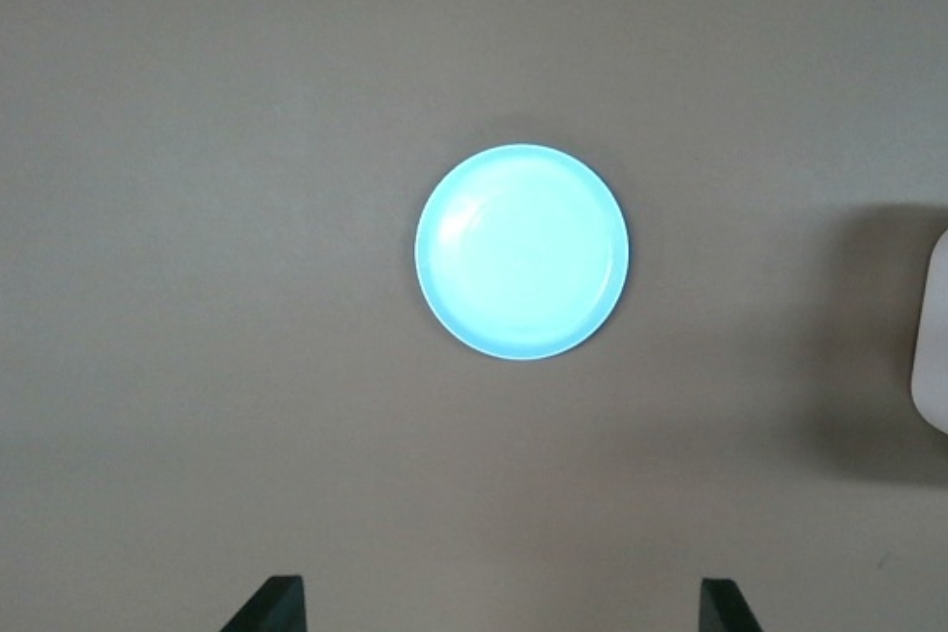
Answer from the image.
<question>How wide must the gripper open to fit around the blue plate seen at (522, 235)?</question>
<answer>~18.4 centimeters</answer>
